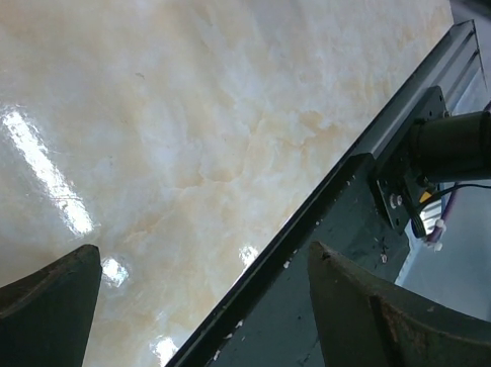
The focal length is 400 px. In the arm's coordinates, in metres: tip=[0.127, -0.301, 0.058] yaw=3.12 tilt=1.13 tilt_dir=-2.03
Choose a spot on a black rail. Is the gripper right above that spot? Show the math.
Black rail: at (283, 308)
Spot straight below the gripper: (133, 251)
Error right in the picture ≈ 0.113 m
Error up in the picture ≈ -0.040 m
Picture right, in the arm's axes = (cos(yaw), sin(yaw)) = (cos(3.12), sin(3.12)) = (-1.000, 0.022)
Picture up, in the arm's axes = (-sin(yaw), cos(yaw)) = (-0.022, -1.000)
Move = error right · picture right + error up · picture up = 0.113 · (-1.000, 0.022) + (-0.040) · (-0.022, -1.000) = (-0.112, 0.042) m
New position = tip + move = (0.127, -0.301) + (-0.112, 0.042) = (0.015, -0.259) m
Distance to move = √((-0.112)² + 0.042²) = 0.120 m
Lined up (within 0.02 m)? 0.120 ≥ 0.02, so no
